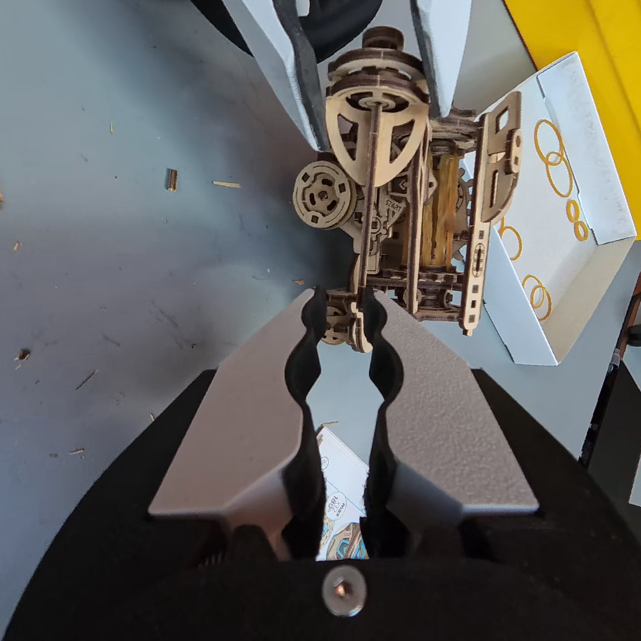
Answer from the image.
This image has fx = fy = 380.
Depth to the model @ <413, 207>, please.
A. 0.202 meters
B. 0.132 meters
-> B
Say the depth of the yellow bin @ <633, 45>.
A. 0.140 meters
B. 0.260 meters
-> B
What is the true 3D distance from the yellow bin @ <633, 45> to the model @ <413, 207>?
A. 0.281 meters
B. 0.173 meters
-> A
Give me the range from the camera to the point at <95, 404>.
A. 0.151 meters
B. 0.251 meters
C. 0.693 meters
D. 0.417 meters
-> A
